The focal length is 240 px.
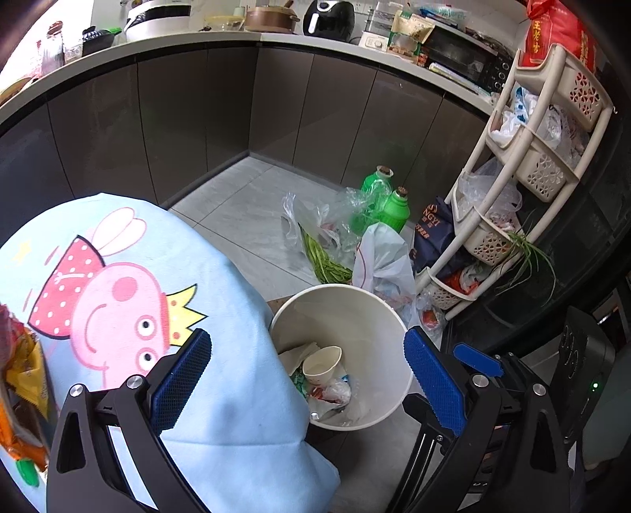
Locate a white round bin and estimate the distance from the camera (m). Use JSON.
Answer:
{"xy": [355, 303], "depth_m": 0.360}

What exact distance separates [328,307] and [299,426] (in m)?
0.238

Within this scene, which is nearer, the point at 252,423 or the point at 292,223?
the point at 252,423

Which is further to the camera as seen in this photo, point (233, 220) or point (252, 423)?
point (233, 220)

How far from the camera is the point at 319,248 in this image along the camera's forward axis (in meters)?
0.962

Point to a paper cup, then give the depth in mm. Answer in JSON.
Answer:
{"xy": [320, 364], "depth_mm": 425}

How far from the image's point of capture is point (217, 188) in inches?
45.37

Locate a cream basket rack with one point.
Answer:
[532,165]

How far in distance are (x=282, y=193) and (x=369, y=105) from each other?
0.628 metres

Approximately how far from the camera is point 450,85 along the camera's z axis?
0.650 metres

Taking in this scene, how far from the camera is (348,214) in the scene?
33.33 inches

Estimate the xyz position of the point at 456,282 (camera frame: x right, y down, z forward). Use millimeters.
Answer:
(542, 64, 778)

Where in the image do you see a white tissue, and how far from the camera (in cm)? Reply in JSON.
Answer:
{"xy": [297, 354], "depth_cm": 44.1}

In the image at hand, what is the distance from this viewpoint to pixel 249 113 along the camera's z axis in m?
1.154

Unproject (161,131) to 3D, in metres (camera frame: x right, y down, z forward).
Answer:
(-0.586, -0.525, 0.715)

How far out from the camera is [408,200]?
1.137m

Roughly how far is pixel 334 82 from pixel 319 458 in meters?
1.233

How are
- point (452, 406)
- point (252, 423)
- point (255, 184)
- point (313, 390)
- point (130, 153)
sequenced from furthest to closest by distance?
point (255, 184), point (130, 153), point (313, 390), point (252, 423), point (452, 406)

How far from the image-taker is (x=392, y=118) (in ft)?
2.910

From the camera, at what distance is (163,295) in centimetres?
17.8

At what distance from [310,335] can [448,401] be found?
39.1 cm

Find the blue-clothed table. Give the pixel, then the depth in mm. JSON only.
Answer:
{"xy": [130, 276], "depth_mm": 180}
